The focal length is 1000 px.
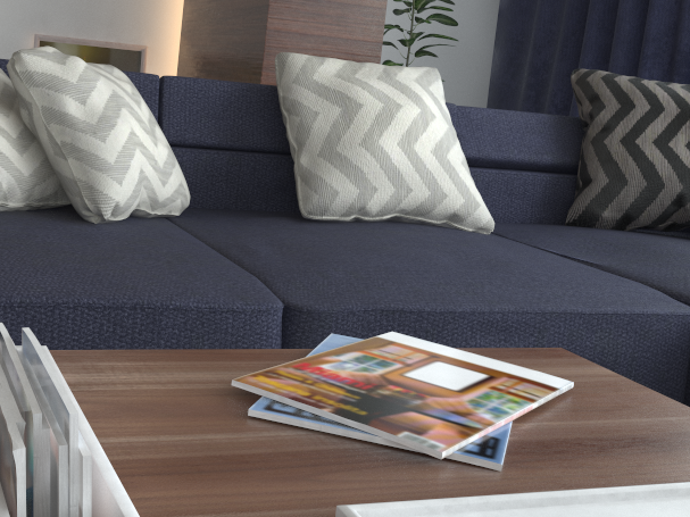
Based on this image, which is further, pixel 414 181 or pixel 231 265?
pixel 414 181

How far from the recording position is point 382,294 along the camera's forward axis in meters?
1.68

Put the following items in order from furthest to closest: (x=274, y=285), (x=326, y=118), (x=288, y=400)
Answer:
(x=326, y=118), (x=274, y=285), (x=288, y=400)

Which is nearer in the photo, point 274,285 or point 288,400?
point 288,400

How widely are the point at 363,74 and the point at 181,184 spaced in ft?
1.81

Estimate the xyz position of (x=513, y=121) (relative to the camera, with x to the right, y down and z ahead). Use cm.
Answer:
(47, -38, 282)

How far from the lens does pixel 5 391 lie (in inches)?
29.7

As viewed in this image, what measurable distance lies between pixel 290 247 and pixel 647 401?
0.95 metres

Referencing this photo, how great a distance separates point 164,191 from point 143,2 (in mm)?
2523

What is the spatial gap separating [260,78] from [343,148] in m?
1.26

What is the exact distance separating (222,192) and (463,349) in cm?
128

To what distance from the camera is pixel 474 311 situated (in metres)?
1.69

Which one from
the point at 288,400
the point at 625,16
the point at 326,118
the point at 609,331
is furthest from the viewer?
the point at 625,16

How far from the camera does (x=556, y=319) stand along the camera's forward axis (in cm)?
177

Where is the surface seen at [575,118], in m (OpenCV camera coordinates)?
(0.66, -0.40, 2.93)

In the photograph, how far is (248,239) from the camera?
6.53 ft

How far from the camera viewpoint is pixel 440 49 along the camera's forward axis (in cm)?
490

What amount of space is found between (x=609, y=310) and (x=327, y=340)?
2.68 ft

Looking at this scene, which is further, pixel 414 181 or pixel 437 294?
pixel 414 181

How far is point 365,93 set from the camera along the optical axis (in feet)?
7.69

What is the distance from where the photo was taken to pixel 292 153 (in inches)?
91.6

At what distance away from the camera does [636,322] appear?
184 cm

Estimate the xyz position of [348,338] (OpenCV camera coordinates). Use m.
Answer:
(0.00, 0.09, 1.18)
